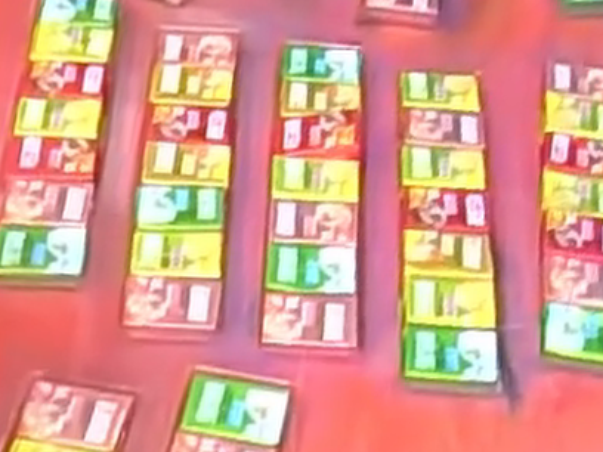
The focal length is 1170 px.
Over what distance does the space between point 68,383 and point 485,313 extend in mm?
114

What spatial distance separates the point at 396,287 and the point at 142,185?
8.1cm

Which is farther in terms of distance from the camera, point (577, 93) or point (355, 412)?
point (577, 93)

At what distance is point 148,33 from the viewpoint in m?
0.400

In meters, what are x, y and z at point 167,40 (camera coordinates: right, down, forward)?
(-0.044, -0.061, 0.389)

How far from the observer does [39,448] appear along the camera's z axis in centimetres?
28.7

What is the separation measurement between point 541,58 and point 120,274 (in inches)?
6.72

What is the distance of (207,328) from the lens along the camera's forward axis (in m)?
0.317

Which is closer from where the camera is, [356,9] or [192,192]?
[192,192]

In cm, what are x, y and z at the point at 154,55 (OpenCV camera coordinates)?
(-4.8, -5.6, 38.8)

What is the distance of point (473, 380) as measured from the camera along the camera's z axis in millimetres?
312

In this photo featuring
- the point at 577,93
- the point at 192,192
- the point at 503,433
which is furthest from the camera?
the point at 577,93

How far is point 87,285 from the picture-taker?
12.86 inches

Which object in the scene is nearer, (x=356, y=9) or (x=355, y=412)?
(x=355, y=412)

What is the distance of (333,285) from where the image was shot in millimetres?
327

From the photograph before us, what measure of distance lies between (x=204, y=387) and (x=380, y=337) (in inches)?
2.04

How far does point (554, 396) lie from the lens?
31.5 centimetres

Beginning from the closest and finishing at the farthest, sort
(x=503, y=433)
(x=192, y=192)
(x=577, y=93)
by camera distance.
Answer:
(x=503, y=433) → (x=192, y=192) → (x=577, y=93)

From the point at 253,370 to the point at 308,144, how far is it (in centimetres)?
8.2

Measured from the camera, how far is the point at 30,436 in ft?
0.950

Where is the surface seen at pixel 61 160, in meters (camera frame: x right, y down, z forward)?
(-0.072, -0.020, 0.353)

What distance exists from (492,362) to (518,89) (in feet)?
0.375

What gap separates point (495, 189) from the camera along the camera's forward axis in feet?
1.171
